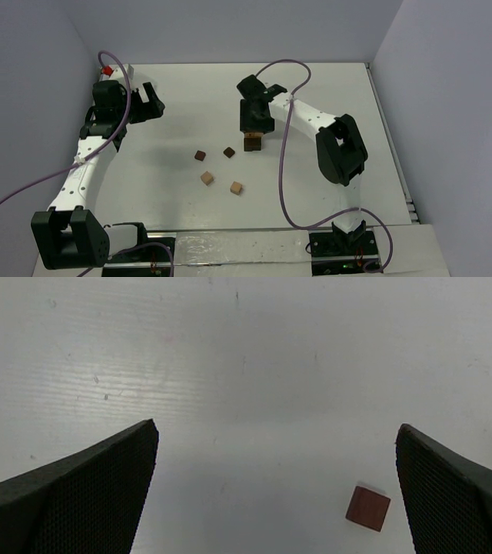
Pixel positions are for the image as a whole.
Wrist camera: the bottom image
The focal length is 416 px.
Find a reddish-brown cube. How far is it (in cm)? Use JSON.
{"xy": [366, 508], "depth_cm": 34.9}
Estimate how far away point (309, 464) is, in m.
0.354
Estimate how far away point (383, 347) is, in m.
0.387
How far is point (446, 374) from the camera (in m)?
0.402
